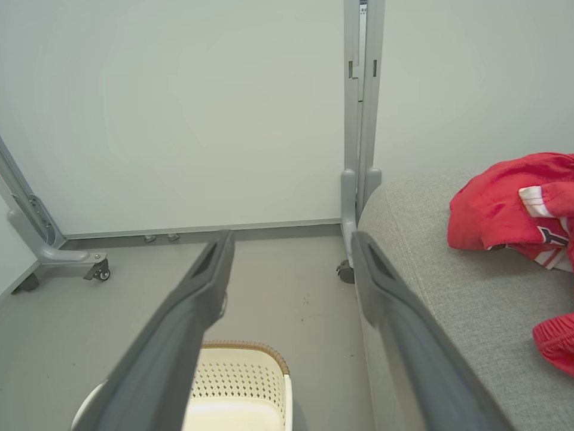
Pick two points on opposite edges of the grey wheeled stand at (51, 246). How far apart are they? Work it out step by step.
Real size ~ 28.4 cm
Edge pixels: (15, 229), (108, 275)
Size in the image = sqrt((108 - 15)**2 + (275 - 229)**2) = 104 px
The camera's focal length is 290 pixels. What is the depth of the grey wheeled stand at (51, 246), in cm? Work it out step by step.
Distance from the camera = focal length * real size / size in the image = 290 * 28.4 / 104 = 79.2 cm
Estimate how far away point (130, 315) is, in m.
0.77
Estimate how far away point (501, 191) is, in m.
0.28
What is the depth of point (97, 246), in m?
1.04
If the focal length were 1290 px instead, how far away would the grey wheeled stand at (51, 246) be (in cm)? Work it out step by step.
Distance from the camera = focal length * real size / size in the image = 1290 * 28.4 / 104 = 352.3 cm
